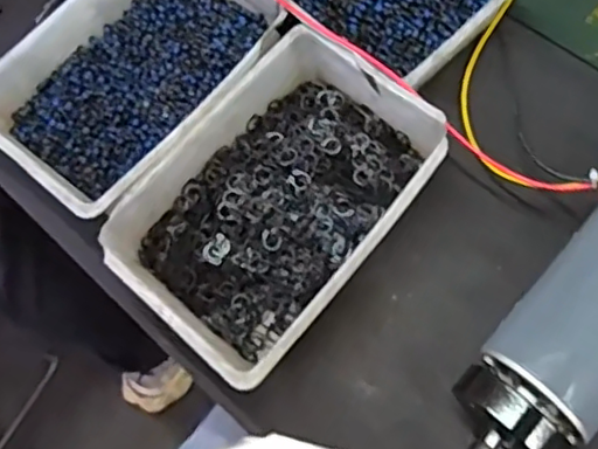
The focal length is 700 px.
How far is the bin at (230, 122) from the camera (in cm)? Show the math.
Opposite edges: (385, 77), (165, 323)
Physical size ≈ 21.2 cm
Size in pixels = √((385 − 165)² + (323 − 77)²) = 330 px
Distance from the camera = focal length × physical size / size in pixels = 700 × 21.2 / 330 = 45.0 cm
